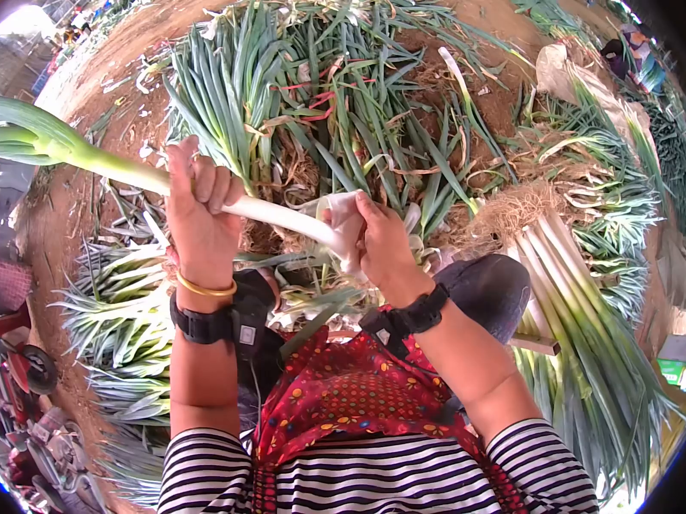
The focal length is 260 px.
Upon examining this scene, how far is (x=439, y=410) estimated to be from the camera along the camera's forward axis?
0.312 m

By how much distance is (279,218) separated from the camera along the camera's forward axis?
266 millimetres

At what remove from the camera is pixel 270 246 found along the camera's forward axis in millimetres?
790

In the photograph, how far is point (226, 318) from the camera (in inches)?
10.01

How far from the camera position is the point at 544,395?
1.314 ft

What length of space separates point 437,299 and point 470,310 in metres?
0.179

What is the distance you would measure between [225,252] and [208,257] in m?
0.021

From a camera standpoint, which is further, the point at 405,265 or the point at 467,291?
the point at 467,291

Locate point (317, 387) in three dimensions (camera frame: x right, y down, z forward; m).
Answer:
(-0.037, 0.200, 0.368)

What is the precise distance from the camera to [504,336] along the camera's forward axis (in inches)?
14.31

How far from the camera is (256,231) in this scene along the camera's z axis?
770 mm

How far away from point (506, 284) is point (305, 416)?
36.8 cm

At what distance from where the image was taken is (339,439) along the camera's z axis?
21.8 centimetres

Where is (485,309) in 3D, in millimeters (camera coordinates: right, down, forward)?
(235, 86, 381)

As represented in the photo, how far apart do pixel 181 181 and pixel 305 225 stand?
14.1 cm

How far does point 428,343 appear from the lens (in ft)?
0.911

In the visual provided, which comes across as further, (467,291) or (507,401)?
(467,291)

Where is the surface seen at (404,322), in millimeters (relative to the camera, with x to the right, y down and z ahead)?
(72, 77, 297)

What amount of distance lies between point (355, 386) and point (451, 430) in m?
0.166

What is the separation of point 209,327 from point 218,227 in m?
0.101
